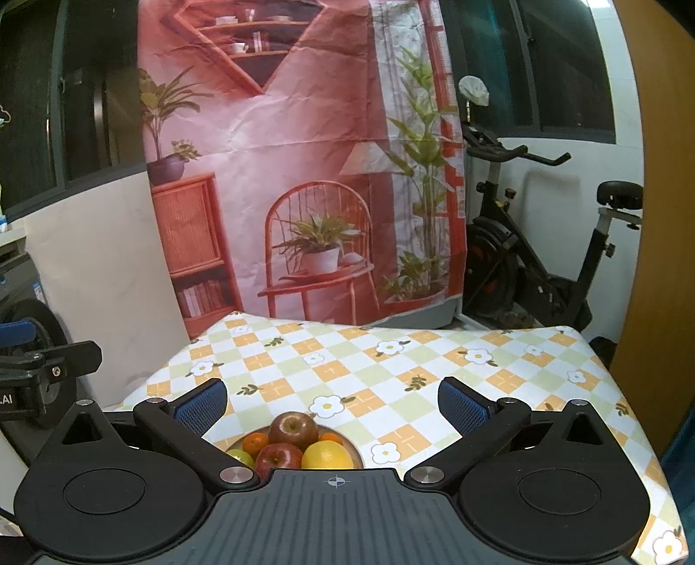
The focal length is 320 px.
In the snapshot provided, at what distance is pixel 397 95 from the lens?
1.056 meters

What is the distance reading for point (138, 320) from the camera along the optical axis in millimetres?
1225

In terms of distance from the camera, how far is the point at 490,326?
59.16 inches

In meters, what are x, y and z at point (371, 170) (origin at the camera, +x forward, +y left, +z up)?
(1.127, -0.143, 0.496)

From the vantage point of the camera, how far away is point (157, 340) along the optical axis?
4.217 ft

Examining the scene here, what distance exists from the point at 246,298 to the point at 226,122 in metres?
0.599

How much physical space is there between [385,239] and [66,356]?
1.210 m

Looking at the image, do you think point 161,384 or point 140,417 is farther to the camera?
point 161,384

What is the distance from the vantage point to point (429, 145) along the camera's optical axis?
118.5 cm

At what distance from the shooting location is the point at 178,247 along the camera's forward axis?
0.943m

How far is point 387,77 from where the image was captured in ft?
3.323

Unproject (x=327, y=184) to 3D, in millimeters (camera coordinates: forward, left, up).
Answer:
(1083, 18, 418)

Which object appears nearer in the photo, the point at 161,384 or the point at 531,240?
the point at 161,384

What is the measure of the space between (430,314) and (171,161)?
1246 mm

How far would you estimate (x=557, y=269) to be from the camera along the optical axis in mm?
1300

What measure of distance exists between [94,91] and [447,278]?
313.1 cm

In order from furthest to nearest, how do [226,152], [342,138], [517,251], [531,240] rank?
[531,240]
[517,251]
[342,138]
[226,152]
